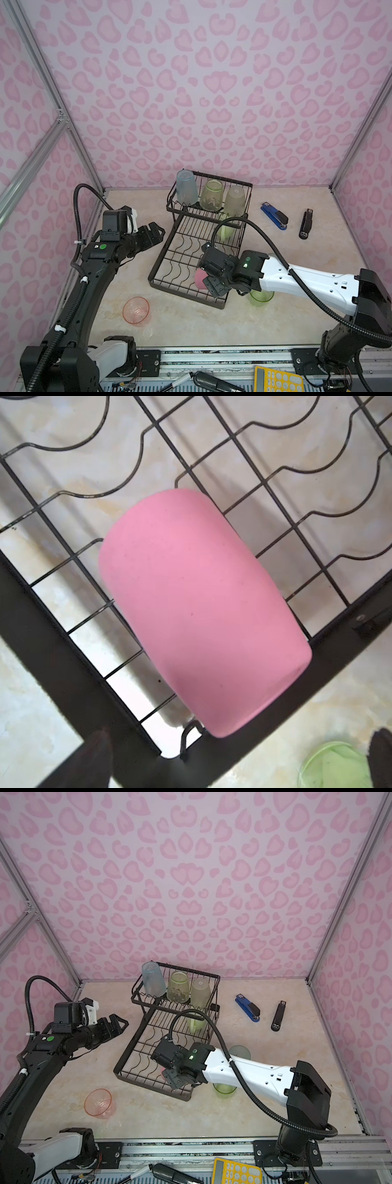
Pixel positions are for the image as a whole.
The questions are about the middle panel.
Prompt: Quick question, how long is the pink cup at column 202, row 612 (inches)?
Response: roughly 4.2 inches

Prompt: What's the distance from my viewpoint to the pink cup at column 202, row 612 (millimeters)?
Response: roughly 130 millimeters

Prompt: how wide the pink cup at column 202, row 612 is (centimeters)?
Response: roughly 6.8 centimeters

